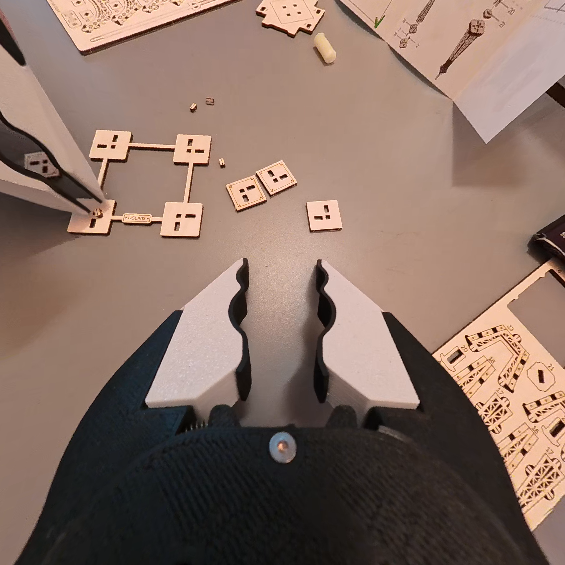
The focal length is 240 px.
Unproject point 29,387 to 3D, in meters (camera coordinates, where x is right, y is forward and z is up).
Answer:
(-0.139, 0.130, -0.058)

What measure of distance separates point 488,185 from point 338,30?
0.198 m

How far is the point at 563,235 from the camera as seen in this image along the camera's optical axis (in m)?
0.153

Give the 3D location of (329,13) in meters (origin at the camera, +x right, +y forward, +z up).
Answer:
(0.045, 0.229, 0.260)

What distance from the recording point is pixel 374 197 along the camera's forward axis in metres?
0.174

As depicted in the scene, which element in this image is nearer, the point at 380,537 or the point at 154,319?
the point at 380,537

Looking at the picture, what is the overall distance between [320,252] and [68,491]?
146 millimetres

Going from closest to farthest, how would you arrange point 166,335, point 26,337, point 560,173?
point 166,335, point 26,337, point 560,173

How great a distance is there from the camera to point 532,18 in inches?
6.22

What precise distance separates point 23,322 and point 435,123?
0.325m

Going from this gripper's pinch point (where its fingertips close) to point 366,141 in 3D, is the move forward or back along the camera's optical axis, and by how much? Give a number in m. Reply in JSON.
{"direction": "forward", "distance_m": 0.036}

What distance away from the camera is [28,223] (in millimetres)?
156

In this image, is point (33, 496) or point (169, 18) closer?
point (33, 496)

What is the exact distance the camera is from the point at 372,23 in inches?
8.66

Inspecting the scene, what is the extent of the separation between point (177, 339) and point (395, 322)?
0.078 metres

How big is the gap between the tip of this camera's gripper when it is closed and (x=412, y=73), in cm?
21.6

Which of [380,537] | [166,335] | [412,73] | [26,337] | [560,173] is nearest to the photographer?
[380,537]

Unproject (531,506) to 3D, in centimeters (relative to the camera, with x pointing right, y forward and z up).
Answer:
(12.9, 12.3, -11.7)

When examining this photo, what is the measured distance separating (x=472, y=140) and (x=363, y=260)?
0.479ft

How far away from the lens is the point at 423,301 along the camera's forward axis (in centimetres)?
15.4

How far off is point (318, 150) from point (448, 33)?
14.3cm

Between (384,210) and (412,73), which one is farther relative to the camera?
(412,73)

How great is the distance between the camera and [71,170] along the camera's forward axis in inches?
5.17

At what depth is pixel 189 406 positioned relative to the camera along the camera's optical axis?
6.2cm

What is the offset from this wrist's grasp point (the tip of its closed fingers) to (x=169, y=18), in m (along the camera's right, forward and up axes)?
(-0.101, 0.061, 0.223)

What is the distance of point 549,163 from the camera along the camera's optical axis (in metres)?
0.190

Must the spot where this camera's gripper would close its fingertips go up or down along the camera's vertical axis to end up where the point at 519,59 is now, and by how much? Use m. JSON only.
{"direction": "up", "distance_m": 0.131}
